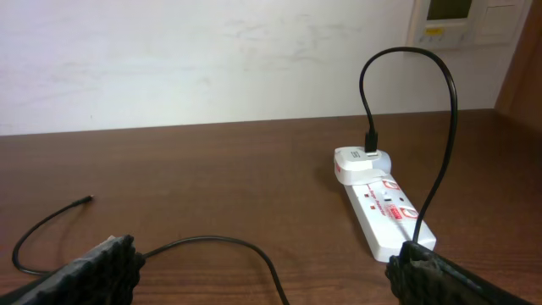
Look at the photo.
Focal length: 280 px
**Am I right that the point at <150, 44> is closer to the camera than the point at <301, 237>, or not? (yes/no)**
no

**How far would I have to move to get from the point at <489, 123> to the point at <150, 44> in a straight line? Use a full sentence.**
The actual distance between the point at <489, 123> and the point at <150, 44> is close to 72.3 centimetres.

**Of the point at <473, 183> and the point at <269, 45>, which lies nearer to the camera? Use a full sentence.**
Looking at the point at <473, 183> and the point at <269, 45>, the camera sits closer to the point at <473, 183>.

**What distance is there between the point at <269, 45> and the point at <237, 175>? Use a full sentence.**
The 3D distance between the point at <269, 45> and the point at <237, 175> comes to 28.0 centimetres.

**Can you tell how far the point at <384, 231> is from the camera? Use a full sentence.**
The camera is separated from the point at <384, 231> by 29.6 centimetres.

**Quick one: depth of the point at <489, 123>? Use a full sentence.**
Relative to the camera, the point at <489, 123> sits at a depth of 58.1 centimetres.

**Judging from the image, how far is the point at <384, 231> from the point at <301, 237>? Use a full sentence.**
Measured in 3D, the distance from the point at <384, 231> to the point at <301, 237> is 9.2 centimetres.

